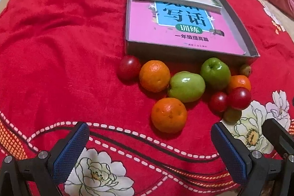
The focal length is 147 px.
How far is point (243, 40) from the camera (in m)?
0.242
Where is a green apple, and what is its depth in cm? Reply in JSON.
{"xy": [186, 86], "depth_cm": 16.6}
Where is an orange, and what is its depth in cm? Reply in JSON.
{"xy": [169, 115], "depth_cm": 14.7}
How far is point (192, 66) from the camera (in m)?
0.207
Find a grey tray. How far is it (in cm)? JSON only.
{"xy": [190, 55], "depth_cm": 18.9}
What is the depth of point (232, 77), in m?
0.193
